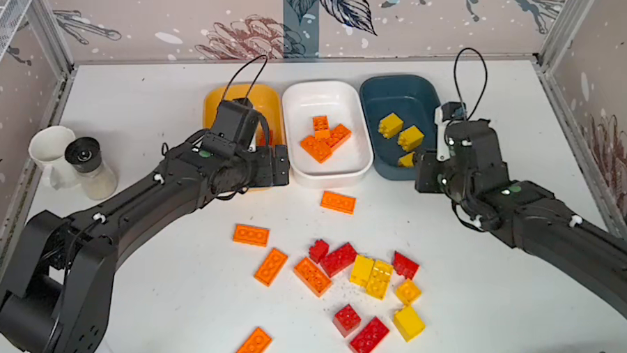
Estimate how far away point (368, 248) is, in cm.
92.4
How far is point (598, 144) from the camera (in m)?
1.081
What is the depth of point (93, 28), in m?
1.204
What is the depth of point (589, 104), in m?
1.116
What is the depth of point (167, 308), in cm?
86.0
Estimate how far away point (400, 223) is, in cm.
96.5
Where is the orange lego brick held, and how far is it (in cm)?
(325, 138), 105.4 cm
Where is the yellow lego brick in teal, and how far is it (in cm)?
(393, 123), 107.5 cm
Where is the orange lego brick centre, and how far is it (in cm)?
(306, 271), 89.8 cm
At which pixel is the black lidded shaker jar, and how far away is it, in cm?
(84, 152), 92.8 cm
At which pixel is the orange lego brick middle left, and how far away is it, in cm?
(269, 268), 90.0 cm
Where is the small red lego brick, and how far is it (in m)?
(346, 319), 0.811 m
